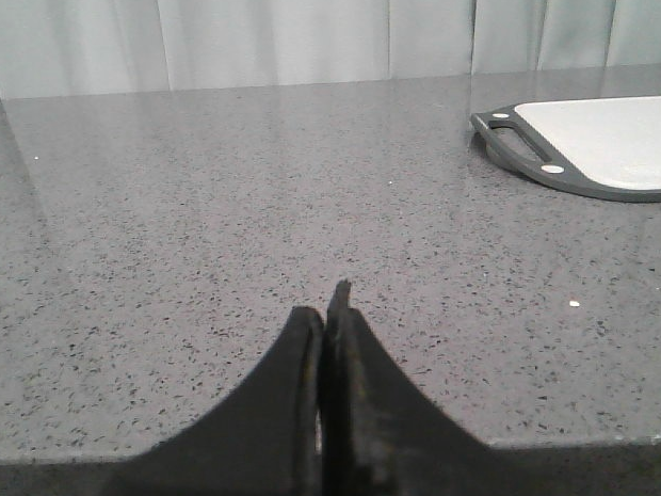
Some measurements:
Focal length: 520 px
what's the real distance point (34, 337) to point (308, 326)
roughly 20.1 cm
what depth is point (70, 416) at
It's about 20.8 cm away.
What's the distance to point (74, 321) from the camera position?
Approximately 26.4 cm.
